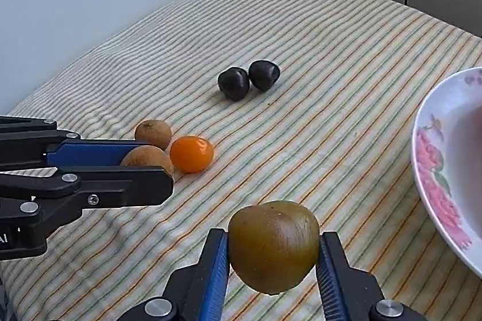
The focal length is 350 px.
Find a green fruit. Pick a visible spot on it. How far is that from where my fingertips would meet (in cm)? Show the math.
Where the fingertips would meet: pixel (271, 249), depth ≈ 12.9 cm
Green fruit: pixel (274, 246), depth ≈ 10.8 cm
Ahead = object depth - fingertip depth = 10.8 - 12.9 = -2.1 cm
Right of the fingertips ≈ 0.1 cm
Down from the fingertips ≈ -0.7 cm
Straight-line distance = sqrt(ahead^2 + right^2 + down^2) = sqrt((-2.1)^2 + 0.1^2 + (-0.7)^2) = 2.2 cm
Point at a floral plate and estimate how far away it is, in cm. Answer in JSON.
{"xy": [459, 168], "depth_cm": 19.1}
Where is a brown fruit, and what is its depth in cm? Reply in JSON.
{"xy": [143, 155], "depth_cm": 16.5}
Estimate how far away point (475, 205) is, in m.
0.177
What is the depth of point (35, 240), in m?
0.103
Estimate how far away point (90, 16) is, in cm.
37.3
